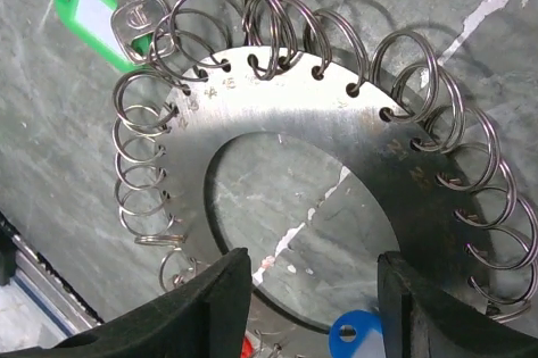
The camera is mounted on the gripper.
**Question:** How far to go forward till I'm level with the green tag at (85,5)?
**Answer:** Approx. 7.9 cm

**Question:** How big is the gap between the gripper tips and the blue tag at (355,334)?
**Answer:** Approx. 3.6 cm

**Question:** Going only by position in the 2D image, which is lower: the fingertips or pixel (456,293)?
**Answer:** Pixel (456,293)

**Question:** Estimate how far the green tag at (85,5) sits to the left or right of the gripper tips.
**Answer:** 8.9 cm left

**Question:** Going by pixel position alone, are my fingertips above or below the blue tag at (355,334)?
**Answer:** Above

